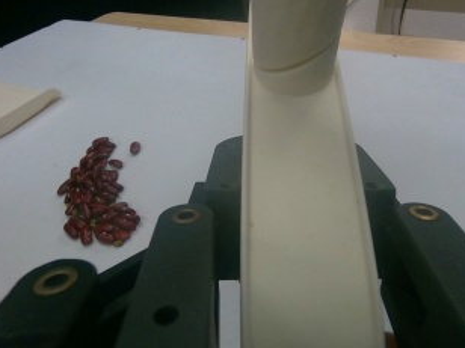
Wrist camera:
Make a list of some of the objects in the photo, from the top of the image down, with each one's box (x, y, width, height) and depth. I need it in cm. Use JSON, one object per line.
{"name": "red bean", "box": [71, 191, 11, 14], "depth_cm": 25.5}
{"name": "red bean", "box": [89, 205, 18, 13], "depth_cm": 23.9}
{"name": "red bean", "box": [113, 218, 23, 12], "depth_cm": 23.1}
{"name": "red bean", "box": [95, 221, 20, 11], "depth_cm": 23.0}
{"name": "red bean", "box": [63, 223, 16, 17], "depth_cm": 23.1}
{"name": "red bean", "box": [80, 229, 14, 17], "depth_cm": 22.6}
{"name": "red bean", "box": [112, 229, 19, 12], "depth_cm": 22.4}
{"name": "red bean", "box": [94, 232, 21, 12], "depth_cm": 22.4}

